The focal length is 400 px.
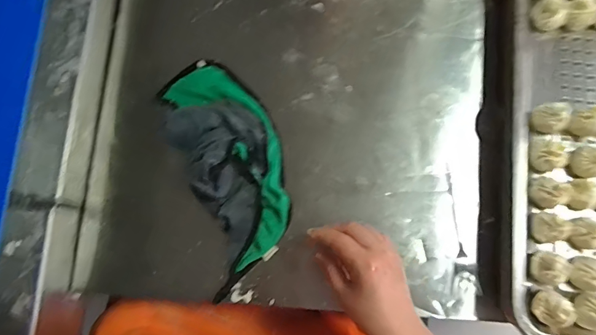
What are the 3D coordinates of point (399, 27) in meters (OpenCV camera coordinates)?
(0.145, -0.200, 0.575)

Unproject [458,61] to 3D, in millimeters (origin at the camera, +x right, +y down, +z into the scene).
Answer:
(224, -148, 555)

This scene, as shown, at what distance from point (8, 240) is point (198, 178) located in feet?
0.734

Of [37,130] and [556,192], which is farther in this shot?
[37,130]

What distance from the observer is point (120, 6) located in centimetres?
58.5

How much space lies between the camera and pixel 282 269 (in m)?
0.515

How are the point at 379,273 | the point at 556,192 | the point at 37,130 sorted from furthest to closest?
the point at 37,130 → the point at 556,192 → the point at 379,273

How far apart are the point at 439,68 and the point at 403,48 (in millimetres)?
57

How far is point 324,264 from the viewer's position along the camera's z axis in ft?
1.431

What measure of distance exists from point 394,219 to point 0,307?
47.0 cm

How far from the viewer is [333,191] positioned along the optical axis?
532 mm

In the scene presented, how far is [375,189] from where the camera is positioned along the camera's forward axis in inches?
20.95

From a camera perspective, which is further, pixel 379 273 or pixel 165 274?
pixel 165 274

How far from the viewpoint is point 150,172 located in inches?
20.43

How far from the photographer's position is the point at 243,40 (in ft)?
1.876

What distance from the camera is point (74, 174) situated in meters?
0.511

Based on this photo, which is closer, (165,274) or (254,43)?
(165,274)

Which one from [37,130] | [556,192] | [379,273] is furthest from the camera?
[37,130]

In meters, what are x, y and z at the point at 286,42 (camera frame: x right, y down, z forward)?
(-0.016, -0.177, 0.572)

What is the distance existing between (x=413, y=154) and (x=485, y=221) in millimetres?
125

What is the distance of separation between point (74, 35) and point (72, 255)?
0.915ft

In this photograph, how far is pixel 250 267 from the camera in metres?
0.506

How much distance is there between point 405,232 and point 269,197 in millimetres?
181
